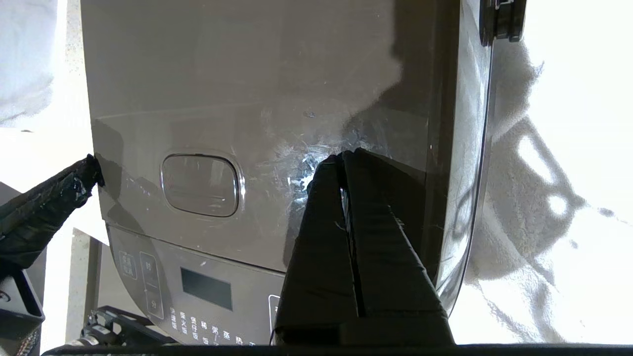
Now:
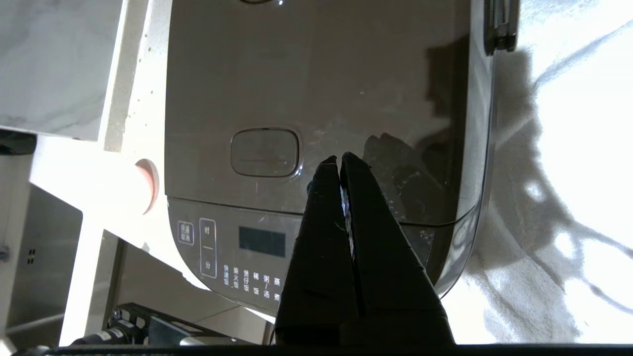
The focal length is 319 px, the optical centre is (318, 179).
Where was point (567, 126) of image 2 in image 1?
[580, 114]
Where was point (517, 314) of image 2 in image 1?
[514, 327]
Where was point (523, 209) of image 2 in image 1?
[525, 211]
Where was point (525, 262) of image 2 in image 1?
[525, 272]
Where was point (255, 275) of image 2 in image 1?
[203, 324]
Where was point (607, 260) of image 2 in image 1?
[619, 272]
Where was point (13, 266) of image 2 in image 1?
out of view
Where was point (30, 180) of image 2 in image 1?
out of view
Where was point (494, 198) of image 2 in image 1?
[490, 198]
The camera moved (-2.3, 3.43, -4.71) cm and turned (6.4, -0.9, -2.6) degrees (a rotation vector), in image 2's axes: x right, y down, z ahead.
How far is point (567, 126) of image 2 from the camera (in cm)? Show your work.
Match in image 1: (580, 114)
Lens distortion: small
Corrected for the turn = (580, 114) rotated by (-6.4, 0.9, 2.6) degrees = (587, 162)
Disparity in y = 162 − 126 = 36 px
Pixels from centre = 162 − 179 = -17 px
Depth = (focal length × move down − pixels from centre × move ahead) / disparity = (319 × 3.43 − (-17) × (-4.71)) / 36 = (1094.17 − 80.07) / 36 = 1014.1 / 36 = 28.2 cm
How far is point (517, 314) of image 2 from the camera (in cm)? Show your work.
Match in image 1: (514, 327)
Lens distortion: small
Corrected for the turn = (514, 327) rotated by (-6.4, 0.9, 2.6) degrees = (525, 384)
Disparity in y = 384 − 314 = 70 px
Pixels from centre = 384 − 179 = 205 px
Depth = (focal length × move down − pixels from centre × move ahead) / disparity = (319 × 3.43 − 205 × (-4.71)) / 70 = (1094.17 − (-965.55)) / 70 = 2059.72 / 70 = 29.4 cm
